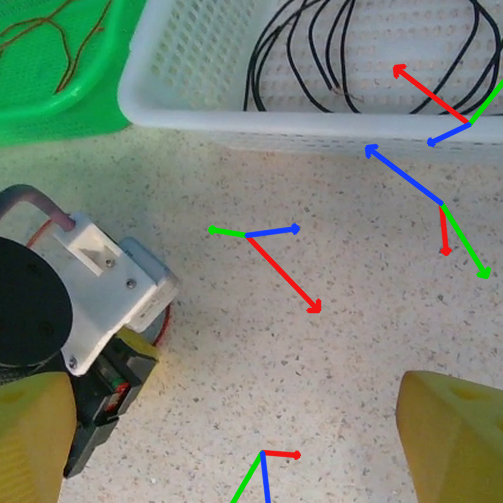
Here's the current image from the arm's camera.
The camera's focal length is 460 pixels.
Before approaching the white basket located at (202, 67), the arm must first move 0.024 m left and 0.021 m up.
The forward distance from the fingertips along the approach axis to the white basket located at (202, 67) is 0.327 m.
